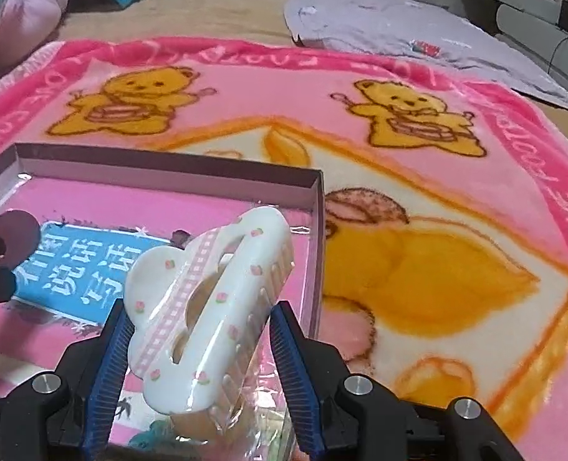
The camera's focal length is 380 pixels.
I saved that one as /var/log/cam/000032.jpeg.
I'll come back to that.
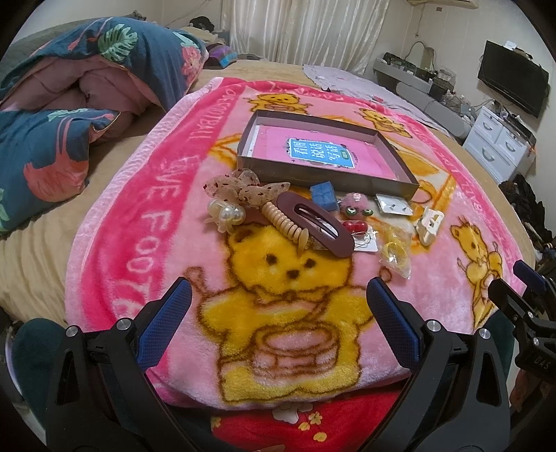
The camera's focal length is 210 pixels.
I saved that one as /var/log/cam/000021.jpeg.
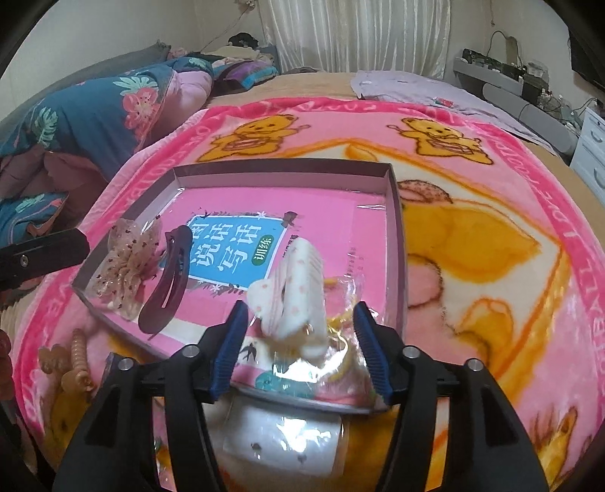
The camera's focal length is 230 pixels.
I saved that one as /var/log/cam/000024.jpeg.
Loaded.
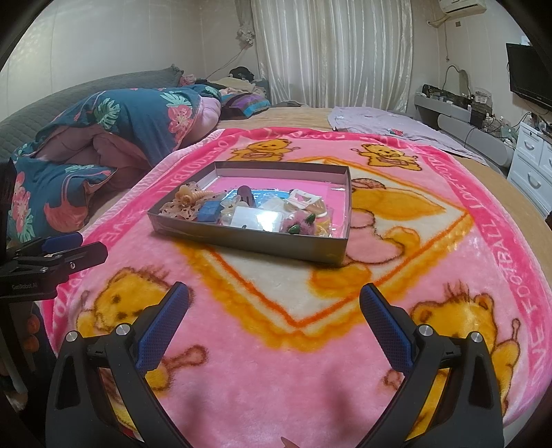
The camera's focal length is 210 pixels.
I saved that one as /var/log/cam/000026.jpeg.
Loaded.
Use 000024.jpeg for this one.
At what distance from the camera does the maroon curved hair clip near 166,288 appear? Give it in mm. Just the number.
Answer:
169
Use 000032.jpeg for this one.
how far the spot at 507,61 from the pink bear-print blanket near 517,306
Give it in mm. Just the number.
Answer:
785
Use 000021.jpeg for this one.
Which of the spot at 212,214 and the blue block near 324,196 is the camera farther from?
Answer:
blue block near 324,196
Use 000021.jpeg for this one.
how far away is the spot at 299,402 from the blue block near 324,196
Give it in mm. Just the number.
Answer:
245
